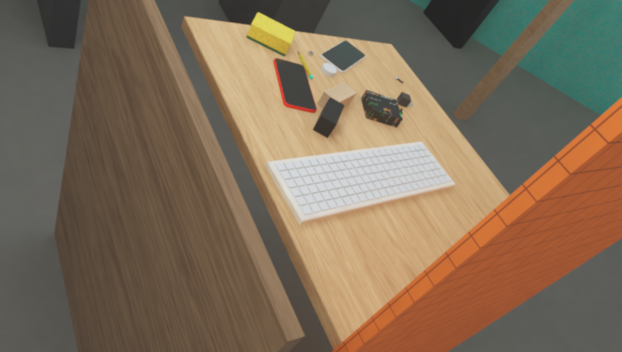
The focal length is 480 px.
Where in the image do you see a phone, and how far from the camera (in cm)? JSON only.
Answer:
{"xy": [294, 86], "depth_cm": 104.0}

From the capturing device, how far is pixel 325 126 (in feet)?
3.171

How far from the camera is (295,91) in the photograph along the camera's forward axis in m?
1.030

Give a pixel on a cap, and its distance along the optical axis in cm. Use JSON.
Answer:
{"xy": [328, 70], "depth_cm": 114.0}

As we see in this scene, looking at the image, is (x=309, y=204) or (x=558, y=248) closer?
(x=558, y=248)

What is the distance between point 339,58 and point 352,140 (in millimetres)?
295

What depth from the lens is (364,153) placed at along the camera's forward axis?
0.976 meters

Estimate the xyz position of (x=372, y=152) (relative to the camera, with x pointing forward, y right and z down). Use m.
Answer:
(0.991, 0.126, -0.049)

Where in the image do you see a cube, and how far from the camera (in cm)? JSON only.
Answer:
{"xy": [403, 100], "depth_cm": 119.5}

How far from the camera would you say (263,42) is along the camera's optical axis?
1.099 meters

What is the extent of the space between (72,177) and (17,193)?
45.1 cm

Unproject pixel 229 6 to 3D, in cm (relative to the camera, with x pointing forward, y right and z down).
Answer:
(266.8, -44.9, -93.7)

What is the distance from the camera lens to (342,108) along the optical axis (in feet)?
3.292

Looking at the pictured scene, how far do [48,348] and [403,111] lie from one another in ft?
3.619

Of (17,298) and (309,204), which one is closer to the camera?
(309,204)

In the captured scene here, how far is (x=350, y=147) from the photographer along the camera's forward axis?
39.30 inches

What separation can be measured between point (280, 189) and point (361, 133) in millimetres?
304

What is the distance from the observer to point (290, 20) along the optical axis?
7.797ft

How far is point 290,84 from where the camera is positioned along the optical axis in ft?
3.405

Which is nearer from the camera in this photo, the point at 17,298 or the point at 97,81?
the point at 97,81
